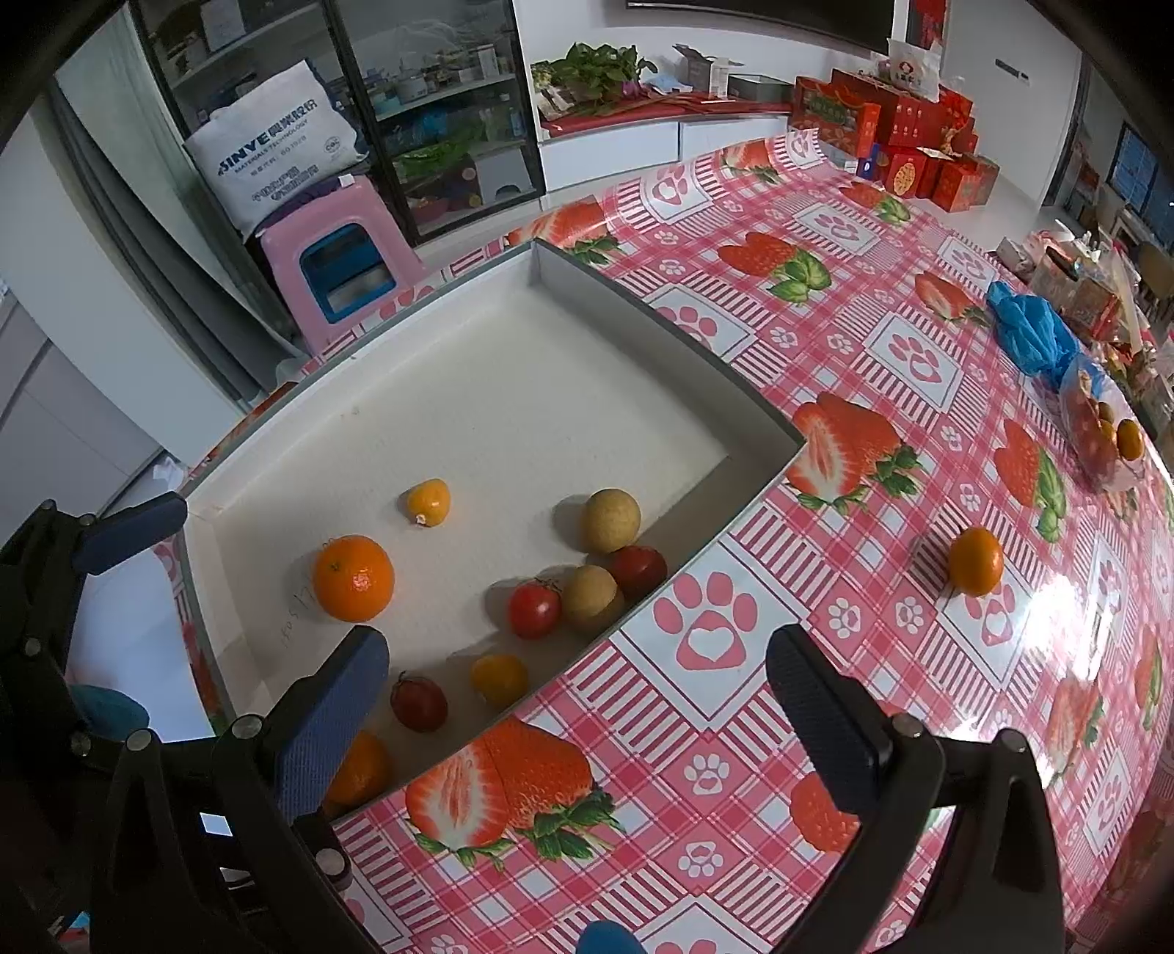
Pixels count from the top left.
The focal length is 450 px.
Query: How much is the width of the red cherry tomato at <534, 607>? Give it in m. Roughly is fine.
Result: 0.02 m.
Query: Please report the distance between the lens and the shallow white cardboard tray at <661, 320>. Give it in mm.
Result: 219 mm.
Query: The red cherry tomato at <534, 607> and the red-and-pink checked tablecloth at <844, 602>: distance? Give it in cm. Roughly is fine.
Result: 14 cm.
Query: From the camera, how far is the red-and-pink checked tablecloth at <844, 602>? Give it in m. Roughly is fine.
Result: 0.18 m.
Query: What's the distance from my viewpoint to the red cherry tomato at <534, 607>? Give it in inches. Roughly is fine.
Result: 7 in.
